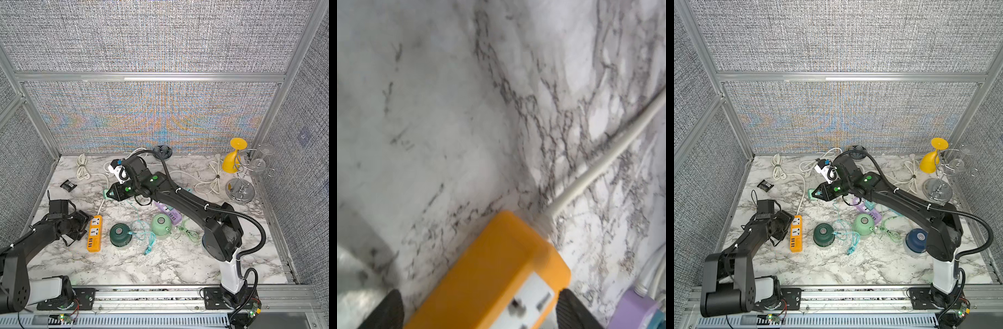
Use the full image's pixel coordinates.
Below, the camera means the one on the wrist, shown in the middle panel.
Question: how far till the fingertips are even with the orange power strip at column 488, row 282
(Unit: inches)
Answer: 0.3 inches

